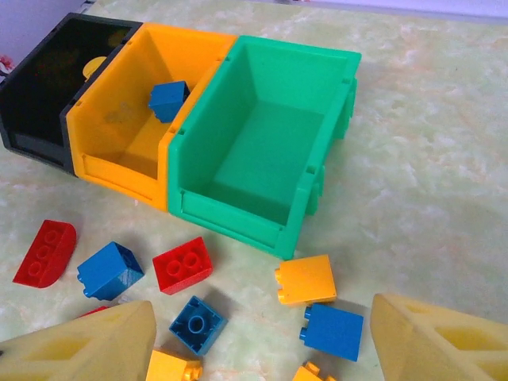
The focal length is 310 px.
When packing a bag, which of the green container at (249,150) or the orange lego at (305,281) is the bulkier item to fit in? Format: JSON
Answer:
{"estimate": "the green container"}
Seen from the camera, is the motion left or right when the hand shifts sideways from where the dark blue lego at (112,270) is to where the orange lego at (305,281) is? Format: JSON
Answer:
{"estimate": "right"}
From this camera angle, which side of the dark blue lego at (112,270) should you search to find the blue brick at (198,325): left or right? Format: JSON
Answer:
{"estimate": "right"}
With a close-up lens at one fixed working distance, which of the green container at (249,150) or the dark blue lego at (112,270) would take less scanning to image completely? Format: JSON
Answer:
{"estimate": "the dark blue lego"}
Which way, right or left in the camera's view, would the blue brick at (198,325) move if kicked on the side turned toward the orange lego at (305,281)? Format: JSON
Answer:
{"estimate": "left"}
